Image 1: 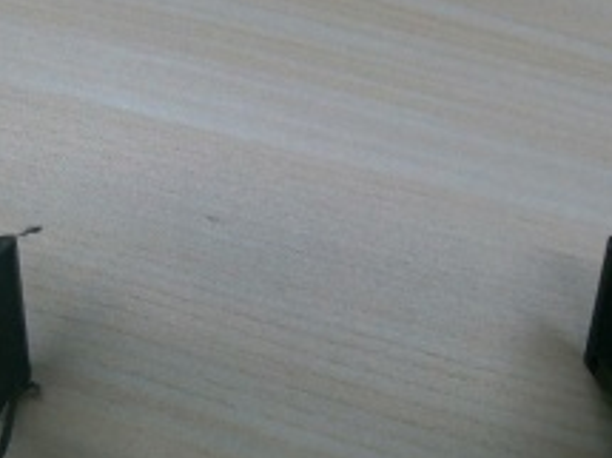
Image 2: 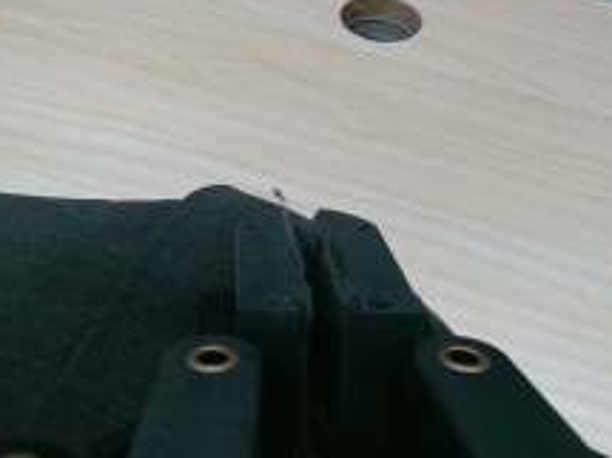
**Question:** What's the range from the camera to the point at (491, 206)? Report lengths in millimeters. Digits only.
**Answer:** 296

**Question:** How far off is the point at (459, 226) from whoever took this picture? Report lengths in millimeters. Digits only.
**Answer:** 287

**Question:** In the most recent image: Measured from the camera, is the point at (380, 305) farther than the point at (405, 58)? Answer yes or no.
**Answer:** No

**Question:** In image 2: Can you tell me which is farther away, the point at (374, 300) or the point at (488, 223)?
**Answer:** point at (488, 223)

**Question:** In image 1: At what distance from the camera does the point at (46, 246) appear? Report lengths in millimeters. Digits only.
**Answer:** 117

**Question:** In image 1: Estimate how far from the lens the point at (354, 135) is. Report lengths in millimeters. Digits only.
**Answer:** 133

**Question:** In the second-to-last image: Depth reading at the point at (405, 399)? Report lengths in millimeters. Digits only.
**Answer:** 109

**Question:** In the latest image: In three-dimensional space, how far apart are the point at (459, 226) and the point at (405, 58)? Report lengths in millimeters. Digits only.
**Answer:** 122

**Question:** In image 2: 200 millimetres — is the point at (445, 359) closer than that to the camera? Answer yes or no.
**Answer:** Yes

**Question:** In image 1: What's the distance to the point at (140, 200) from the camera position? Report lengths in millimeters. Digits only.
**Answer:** 123

